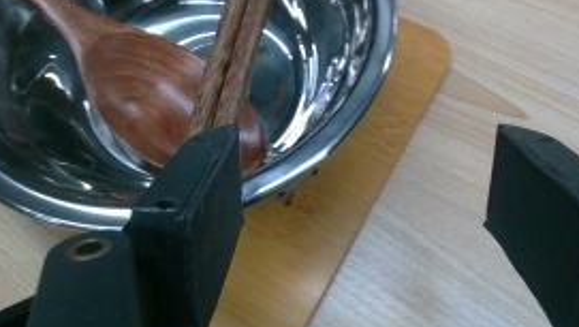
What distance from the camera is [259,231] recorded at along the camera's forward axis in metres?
0.16

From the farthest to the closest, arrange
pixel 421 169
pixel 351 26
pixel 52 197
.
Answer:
pixel 421 169
pixel 351 26
pixel 52 197

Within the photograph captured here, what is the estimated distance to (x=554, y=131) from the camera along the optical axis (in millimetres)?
165

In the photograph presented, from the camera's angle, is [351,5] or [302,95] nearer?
[351,5]

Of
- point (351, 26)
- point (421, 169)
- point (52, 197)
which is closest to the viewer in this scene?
point (52, 197)

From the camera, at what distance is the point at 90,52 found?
151 millimetres

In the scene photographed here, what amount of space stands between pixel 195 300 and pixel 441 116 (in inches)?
5.02

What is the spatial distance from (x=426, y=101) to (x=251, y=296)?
9.3cm

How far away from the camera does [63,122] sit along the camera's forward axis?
0.15 meters

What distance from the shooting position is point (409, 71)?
0.18 metres

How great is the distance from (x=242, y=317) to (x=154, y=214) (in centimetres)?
8.7

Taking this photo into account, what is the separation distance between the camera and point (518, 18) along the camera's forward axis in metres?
0.19

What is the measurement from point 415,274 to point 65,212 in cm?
10.3

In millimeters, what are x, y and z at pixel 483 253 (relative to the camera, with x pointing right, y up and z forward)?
(64, -30, 151)

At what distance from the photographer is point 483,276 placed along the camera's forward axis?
14.8cm

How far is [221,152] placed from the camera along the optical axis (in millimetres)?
87

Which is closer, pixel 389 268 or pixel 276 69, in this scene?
pixel 389 268

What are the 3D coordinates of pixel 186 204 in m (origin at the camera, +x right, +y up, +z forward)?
(-0.015, -0.006, 0.071)

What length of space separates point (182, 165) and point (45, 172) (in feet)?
0.21

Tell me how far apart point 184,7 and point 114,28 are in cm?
3.7

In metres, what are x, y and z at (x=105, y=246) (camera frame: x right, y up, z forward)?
(-0.026, -0.012, 0.069)

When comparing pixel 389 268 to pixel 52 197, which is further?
pixel 389 268

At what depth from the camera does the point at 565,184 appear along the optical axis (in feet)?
0.24
